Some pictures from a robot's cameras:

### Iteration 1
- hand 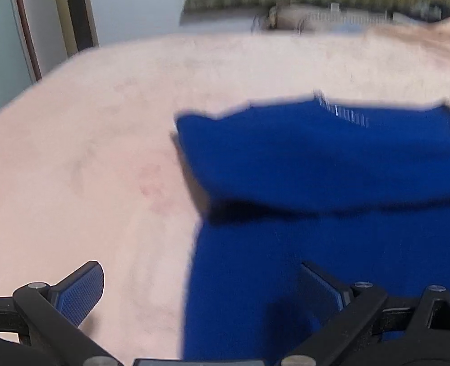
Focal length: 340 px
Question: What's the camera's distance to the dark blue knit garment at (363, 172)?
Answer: Around 25.6 cm.


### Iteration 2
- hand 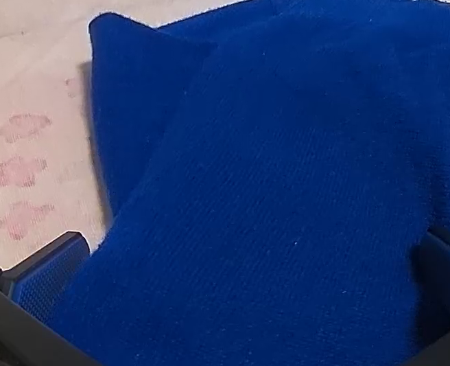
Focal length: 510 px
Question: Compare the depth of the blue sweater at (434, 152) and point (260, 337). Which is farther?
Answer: The blue sweater at (434, 152), it's more distant.

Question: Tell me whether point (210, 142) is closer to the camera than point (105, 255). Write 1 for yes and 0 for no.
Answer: 0

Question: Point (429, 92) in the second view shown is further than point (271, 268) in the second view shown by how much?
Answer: Roughly 3.6 cm.

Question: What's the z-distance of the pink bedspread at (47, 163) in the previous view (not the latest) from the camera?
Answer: 29.8 cm, roughly.

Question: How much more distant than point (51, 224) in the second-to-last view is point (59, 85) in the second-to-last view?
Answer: 27.5 cm farther.

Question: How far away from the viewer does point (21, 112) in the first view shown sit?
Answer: Its depth is about 41.9 cm.

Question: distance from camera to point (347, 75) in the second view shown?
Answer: That's 17.2 cm.

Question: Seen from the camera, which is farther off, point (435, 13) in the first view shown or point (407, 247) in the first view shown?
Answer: Point (435, 13) in the first view shown is deeper.

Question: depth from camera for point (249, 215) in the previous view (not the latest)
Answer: I'd estimate 22.4 cm.

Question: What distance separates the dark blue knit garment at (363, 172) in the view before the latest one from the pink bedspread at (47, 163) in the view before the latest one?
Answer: It comes to 28.9 cm.

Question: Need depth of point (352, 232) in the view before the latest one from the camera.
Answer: Approximately 20.7 cm.

